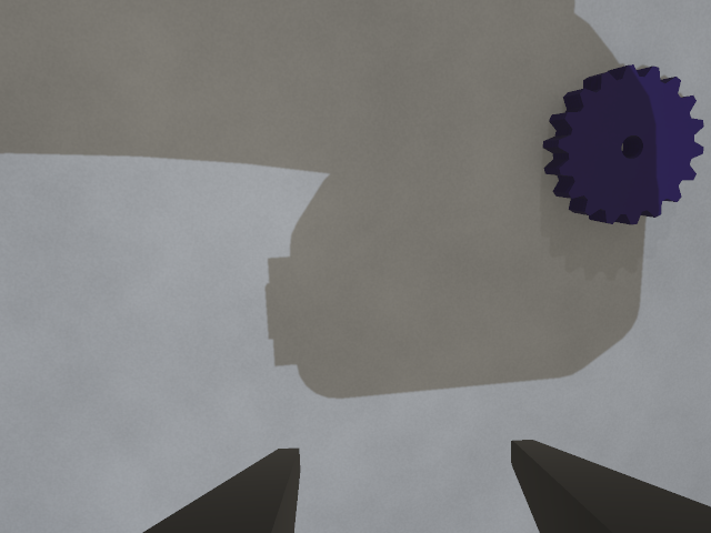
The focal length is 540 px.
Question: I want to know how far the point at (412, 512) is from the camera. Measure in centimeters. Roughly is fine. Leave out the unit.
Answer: 17

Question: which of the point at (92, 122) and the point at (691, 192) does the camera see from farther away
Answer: point at (691, 192)

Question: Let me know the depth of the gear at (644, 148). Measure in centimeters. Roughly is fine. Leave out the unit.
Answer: 15

